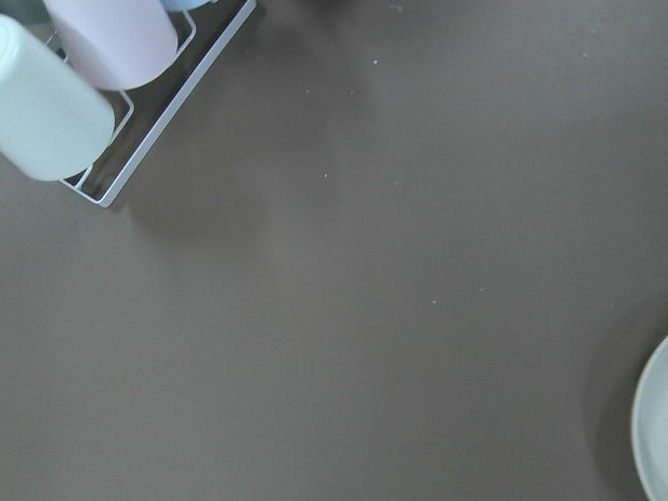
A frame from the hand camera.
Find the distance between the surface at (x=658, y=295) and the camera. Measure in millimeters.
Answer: 401 millimeters
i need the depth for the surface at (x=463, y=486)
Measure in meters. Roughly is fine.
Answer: 0.38 meters
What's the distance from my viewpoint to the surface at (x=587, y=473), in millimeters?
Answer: 381 millimeters
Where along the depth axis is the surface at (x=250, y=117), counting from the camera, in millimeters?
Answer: 436 millimeters
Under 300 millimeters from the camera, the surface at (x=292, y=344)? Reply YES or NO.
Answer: NO
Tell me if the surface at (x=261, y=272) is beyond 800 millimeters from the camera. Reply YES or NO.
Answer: NO
